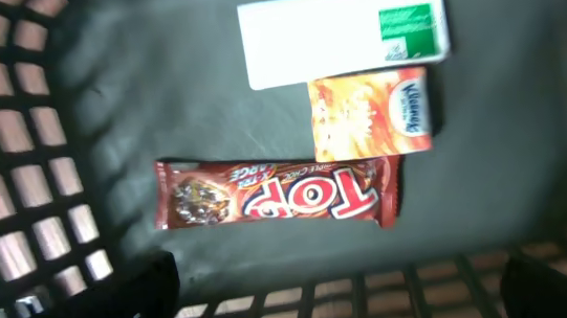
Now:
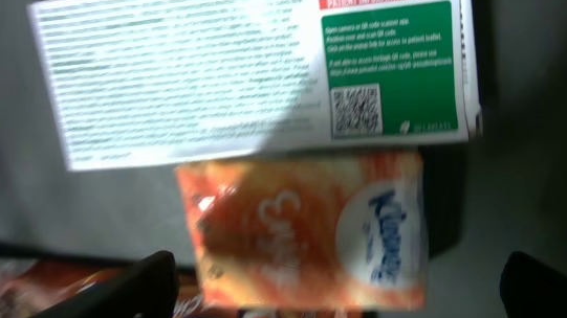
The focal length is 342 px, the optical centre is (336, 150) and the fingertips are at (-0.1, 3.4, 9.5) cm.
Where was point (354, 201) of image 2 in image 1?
[396, 89]
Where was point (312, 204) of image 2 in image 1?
[377, 92]
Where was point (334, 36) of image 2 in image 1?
[384, 18]
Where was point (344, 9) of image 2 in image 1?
[388, 6]
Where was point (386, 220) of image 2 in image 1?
[411, 98]
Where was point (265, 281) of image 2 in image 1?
[352, 138]
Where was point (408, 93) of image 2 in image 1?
[416, 40]
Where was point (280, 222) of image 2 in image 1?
[362, 102]
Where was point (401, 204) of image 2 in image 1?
[418, 89]
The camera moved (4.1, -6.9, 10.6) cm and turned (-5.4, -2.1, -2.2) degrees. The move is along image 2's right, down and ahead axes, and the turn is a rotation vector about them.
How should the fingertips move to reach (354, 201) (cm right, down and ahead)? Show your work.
Same point in image 1: (396, 89)
Lens distortion: small
Without the rotation = (396, 89) rotated by (5.4, 2.1, 2.2) degrees = (413, 57)
Disparity in y = 57 - 201 = -144 px
Pixels from centre = 57 - 150 = -93 px
Depth = (focal length * move down - pixels from centre * move ahead) / disparity = (342 * (-6.9) - (-93) * 10.6) / (-144) = (-2359.8 - (-985.8)) / (-144) = -1374 / (-144) = 9.5 cm
Right of the camera = (x - centre x) * depth / focal length = (354 - 336) * 9.5 / 342 = 0.5 cm
Down from the camera = (y - centre y) * depth / focal length = (201 - 150) * 9.5 / 342 = 1.4 cm
From the fingertips = (right, down, depth) - fingertips = (0.5, 1.4, 9.5) - (-0.1, 3.4, 9.5) = (0.6, -2.0, 0.0) cm
Would closing now pinch that exact spot? maybe
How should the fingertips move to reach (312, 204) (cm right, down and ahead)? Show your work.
Same point in image 1: (377, 92)
Lens distortion: small
Without the rotation = (377, 92) rotated by (5.4, 2.1, 2.2) degrees = (394, 60)
Disparity in y = 60 - 204 = -144 px
Pixels from centre = 60 - 150 = -90 px
Depth = (focal length * move down - pixels from centre * move ahead) / disparity = (342 * (-6.9) - (-90) * 10.6) / (-144) = (-2359.8 - (-954)) / (-144) = -1405.8 / (-144) = 9.8 cm
Right of the camera = (x - centre x) * depth / focal length = (312 - 336) * 9.8 / 342 = -0.7 cm
Down from the camera = (y - centre y) * depth / focal length = (204 - 150) * 9.8 / 342 = 1.5 cm
From the fingertips = (right, down, depth) - fingertips = (-0.7, 1.5, 9.8) - (-0.1, 3.4, 9.5) = (-0.6, -1.9, 0.3) cm
Would closing now pinch that exact spot? maybe
